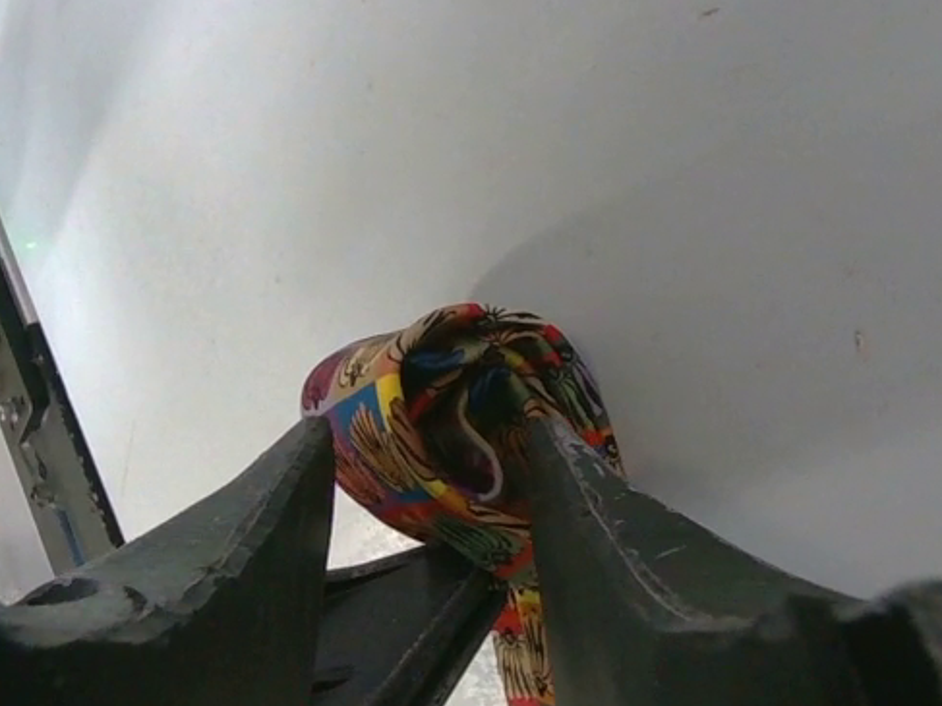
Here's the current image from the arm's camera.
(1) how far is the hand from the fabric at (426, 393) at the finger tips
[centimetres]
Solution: 0.8cm
